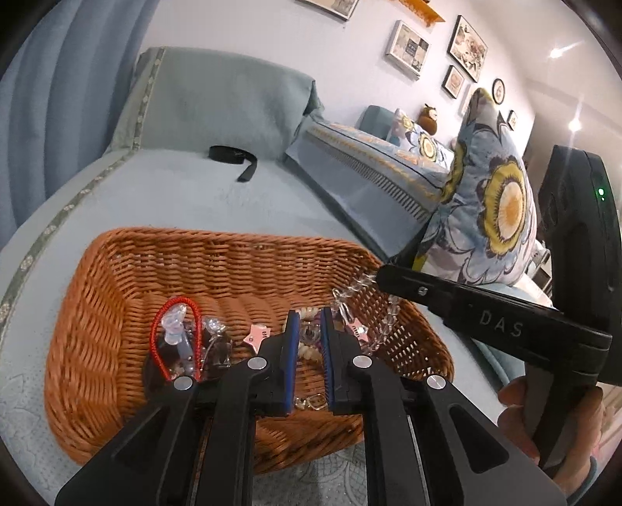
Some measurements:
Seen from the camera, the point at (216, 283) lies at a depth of 0.219 m.
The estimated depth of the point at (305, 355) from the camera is 0.177 m.
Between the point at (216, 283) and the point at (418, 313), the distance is 0.196 m.
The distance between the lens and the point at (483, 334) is 0.066 m.
